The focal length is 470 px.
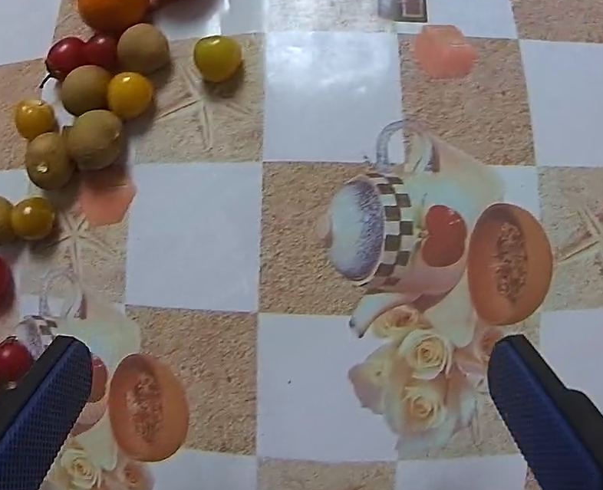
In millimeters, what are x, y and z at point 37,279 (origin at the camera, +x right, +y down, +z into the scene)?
(-133, 20, 213)

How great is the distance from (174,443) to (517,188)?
0.641 feet

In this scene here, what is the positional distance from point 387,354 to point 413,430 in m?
0.037

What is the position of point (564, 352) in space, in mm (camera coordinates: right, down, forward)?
(119, 51, 187)

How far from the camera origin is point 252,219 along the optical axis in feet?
0.678

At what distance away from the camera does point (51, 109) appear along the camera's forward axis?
21.0 cm

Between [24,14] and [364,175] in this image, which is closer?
[364,175]

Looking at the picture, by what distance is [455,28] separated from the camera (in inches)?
8.12

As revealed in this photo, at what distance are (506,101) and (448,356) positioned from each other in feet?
0.395

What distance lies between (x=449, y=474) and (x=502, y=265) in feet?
0.320

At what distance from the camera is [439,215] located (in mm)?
200

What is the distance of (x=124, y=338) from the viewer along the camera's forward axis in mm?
207

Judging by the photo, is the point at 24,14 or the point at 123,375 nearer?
the point at 123,375

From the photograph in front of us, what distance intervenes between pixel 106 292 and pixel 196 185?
6.7 centimetres

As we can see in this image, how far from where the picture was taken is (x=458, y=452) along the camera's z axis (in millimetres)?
190

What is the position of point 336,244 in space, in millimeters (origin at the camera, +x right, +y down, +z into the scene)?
(15, 0, 203)

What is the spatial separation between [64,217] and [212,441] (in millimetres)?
130

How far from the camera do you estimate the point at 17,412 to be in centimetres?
7.4

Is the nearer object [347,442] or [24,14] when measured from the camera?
[347,442]

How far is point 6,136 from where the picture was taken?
0.221 metres

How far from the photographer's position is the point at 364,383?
0.197m
